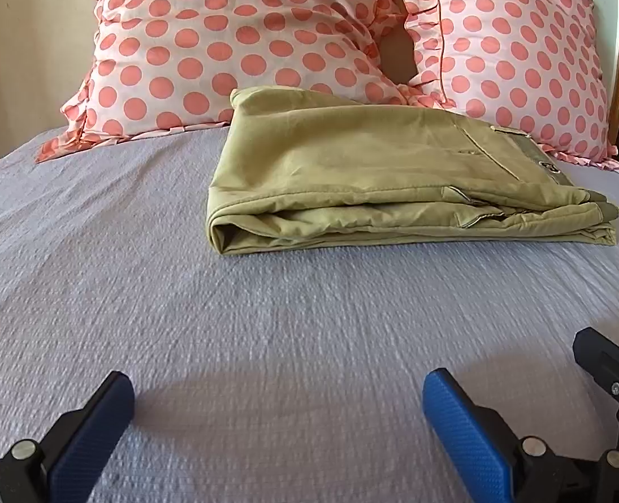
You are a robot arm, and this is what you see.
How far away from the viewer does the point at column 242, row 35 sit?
Estimated at 34.0 centimetres.

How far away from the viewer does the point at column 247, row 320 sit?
Estimated at 13.4 centimetres.

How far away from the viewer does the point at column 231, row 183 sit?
Estimated at 21.0 centimetres.

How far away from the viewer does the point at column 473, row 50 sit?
Estimated at 37.9 centimetres.

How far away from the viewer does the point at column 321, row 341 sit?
Estimated at 12.8 centimetres.

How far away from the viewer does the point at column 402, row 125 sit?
Estimated at 30.0 centimetres.

